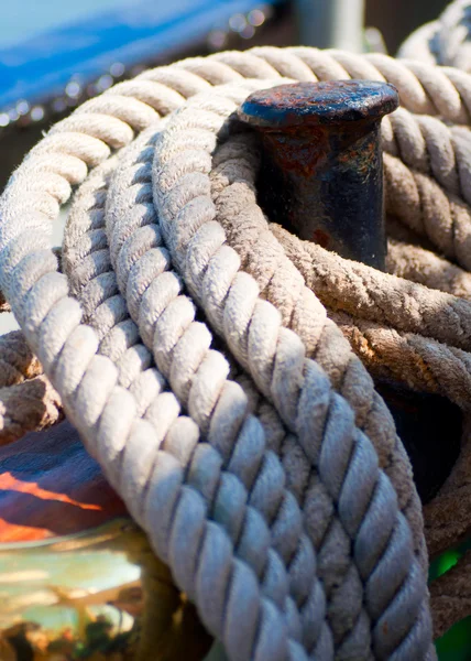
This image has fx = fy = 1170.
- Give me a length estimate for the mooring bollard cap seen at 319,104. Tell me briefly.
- The actual length of the mooring bollard cap seen at 319,104 is close to 15.0 centimetres.
